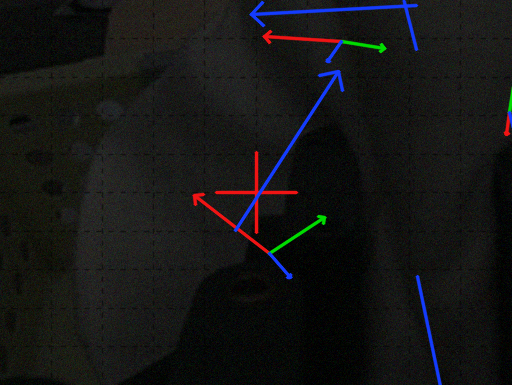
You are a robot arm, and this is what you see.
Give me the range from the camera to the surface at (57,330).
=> About 26.8 cm.
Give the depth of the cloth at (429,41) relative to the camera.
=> About 8.2 cm.
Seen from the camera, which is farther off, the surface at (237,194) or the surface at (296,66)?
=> The surface at (237,194).
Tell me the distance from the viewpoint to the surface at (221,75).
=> About 12.5 cm.
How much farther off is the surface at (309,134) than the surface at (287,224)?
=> About 2.3 cm.
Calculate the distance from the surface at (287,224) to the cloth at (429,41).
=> About 2.9 cm.
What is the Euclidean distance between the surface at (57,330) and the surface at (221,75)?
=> About 17.3 cm.
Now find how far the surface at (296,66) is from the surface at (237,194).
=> About 3.1 cm.
